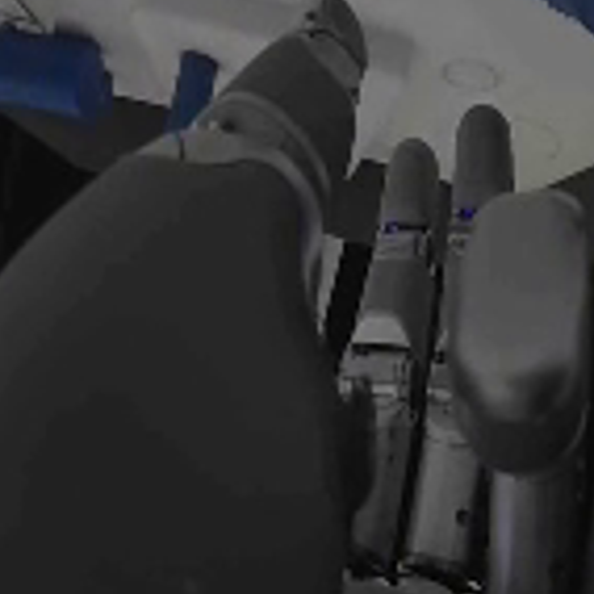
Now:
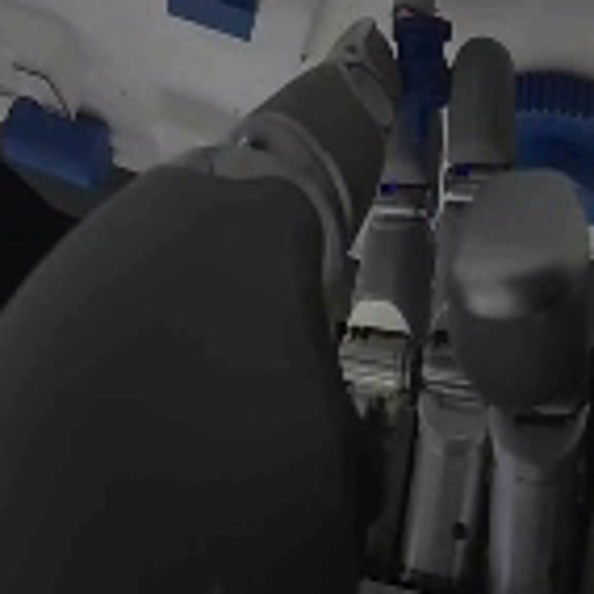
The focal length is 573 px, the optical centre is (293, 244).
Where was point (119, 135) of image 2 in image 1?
[109, 52]
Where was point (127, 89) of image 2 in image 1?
out of view
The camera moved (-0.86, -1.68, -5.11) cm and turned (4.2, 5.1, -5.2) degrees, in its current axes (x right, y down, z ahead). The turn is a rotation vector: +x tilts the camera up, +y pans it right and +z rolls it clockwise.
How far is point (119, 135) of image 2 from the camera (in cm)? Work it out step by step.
Match in image 1: (109, 52)
Lens distortion: too large to triangulate
Depth ~ 33.2 cm
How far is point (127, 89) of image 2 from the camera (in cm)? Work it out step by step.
Match in image 1: out of view, so can't triangulate
Depth ~ 26.2 cm
